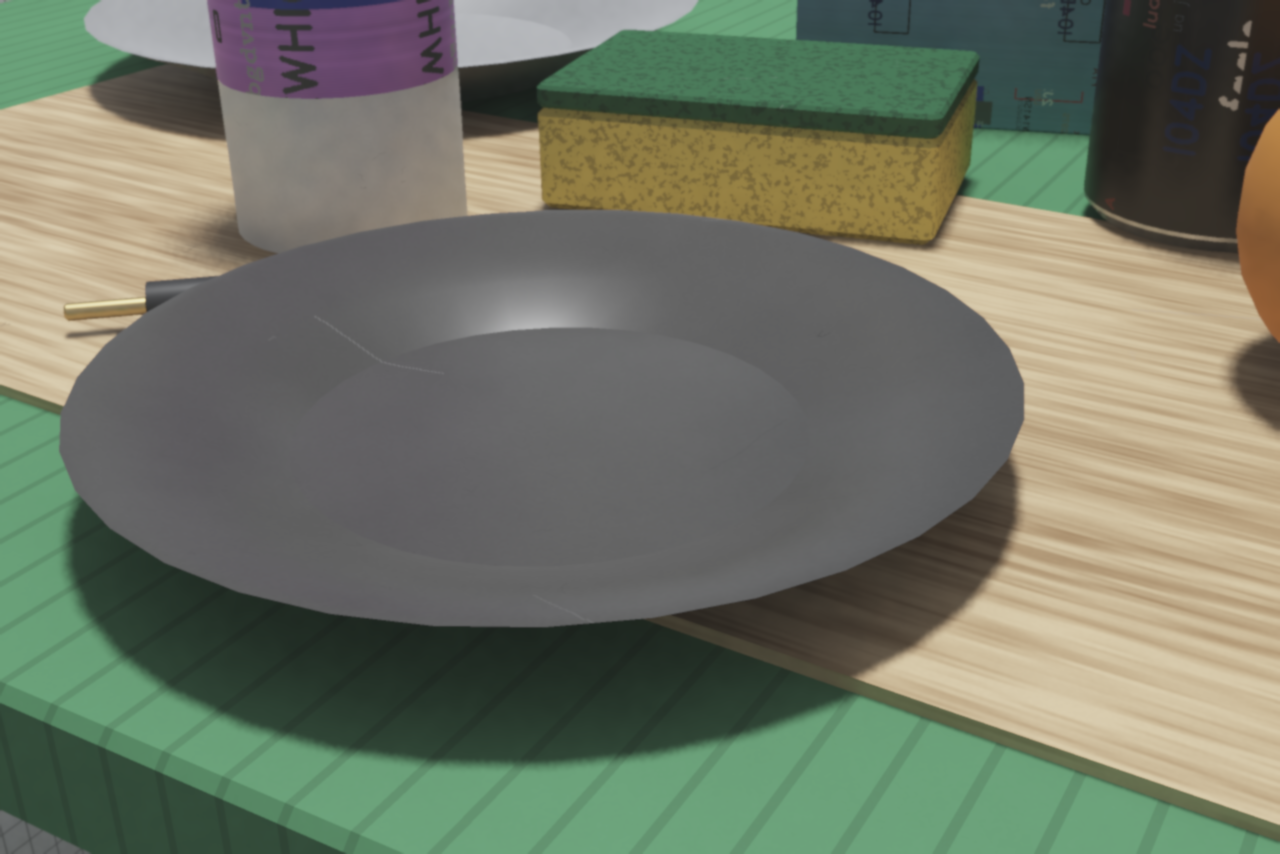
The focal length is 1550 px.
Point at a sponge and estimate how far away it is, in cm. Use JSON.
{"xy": [762, 132], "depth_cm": 38.6}
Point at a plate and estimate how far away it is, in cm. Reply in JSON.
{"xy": [541, 418], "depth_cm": 29.4}
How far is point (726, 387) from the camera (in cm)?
30.6
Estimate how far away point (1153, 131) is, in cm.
37.3
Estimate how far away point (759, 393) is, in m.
0.303
